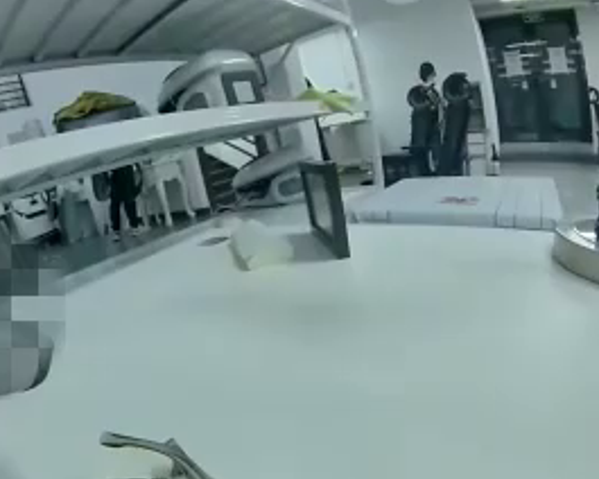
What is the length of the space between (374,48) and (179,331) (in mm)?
4820

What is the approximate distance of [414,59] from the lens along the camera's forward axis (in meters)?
4.376

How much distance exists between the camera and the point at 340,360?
23.8cm

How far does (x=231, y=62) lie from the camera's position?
3.838 ft

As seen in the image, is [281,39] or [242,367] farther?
[281,39]

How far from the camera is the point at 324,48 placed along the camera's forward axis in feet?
13.977

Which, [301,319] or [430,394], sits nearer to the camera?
[430,394]

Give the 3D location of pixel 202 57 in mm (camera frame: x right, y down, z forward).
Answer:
(-286, -635, 1119)

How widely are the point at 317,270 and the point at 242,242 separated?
139mm

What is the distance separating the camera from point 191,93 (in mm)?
1138

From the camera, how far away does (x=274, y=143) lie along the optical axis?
2095mm

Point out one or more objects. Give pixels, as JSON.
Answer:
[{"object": "glasses", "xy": [141, 448]}]

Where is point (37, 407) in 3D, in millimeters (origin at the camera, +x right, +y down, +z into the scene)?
(-197, 131, 188)

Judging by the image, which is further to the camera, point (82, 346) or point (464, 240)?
point (464, 240)

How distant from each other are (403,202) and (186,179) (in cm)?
340.6

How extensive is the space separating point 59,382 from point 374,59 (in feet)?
16.016

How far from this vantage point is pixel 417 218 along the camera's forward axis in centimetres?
105.3

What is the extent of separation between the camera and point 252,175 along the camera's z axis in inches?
65.27
